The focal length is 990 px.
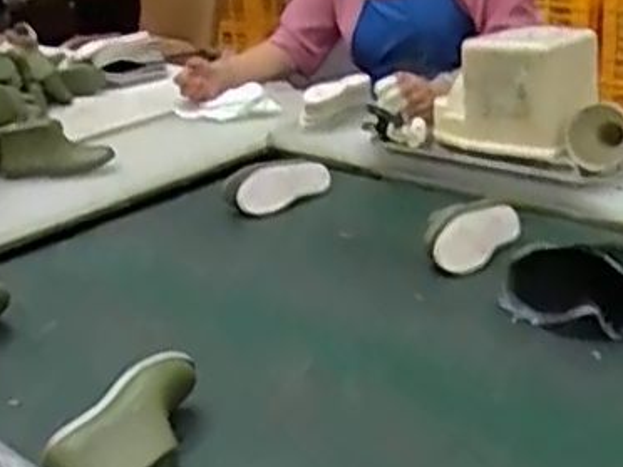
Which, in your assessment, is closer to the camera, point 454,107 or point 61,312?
point 61,312

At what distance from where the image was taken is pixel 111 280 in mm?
1163

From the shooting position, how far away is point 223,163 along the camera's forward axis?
155.5 cm

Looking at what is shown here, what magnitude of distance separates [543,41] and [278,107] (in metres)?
0.573

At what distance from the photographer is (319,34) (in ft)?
6.991

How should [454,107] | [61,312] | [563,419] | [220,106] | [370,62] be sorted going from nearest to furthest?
1. [563,419]
2. [61,312]
3. [454,107]
4. [220,106]
5. [370,62]

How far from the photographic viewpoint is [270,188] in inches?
59.38

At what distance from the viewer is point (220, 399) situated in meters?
0.928

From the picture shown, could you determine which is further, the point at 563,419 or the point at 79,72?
the point at 79,72

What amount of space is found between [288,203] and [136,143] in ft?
0.875

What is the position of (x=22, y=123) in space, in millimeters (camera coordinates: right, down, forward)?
(-462, -177, 1566)

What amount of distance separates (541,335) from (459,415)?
214 millimetres

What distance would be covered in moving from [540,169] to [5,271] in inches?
29.94

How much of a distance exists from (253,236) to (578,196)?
17.63 inches

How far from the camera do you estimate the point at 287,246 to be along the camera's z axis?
1330 millimetres

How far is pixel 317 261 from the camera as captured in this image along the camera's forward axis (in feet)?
4.189

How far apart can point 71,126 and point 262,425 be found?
1168 millimetres

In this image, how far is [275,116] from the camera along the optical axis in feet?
5.835

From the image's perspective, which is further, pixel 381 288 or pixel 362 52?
pixel 362 52

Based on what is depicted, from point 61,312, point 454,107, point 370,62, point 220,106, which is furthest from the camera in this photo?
point 370,62

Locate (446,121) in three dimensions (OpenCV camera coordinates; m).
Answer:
(0.211, -0.176, 1.566)

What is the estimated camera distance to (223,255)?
1.264m

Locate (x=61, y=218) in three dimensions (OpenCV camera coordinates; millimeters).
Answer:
(-360, -22, 1408)
